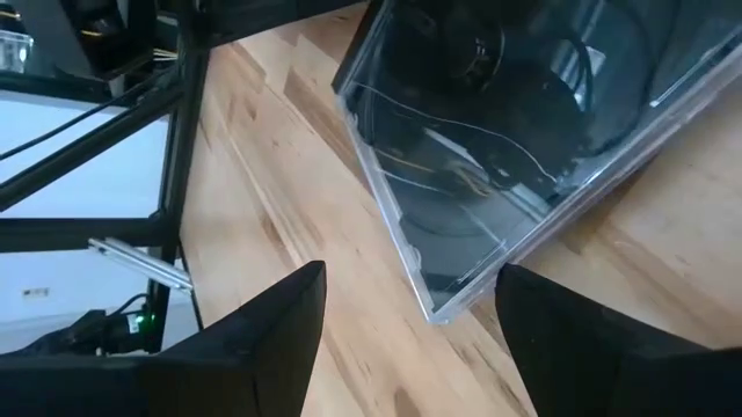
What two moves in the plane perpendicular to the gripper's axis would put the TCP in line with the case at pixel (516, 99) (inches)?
It's 1.5 inches right and 1.8 inches up.
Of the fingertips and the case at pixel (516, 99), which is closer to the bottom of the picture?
The fingertips are nearer the bottom of the picture than the case at pixel (516, 99).
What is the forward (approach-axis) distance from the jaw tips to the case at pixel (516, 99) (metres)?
0.041 metres from the fingertips.
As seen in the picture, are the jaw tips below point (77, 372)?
No.
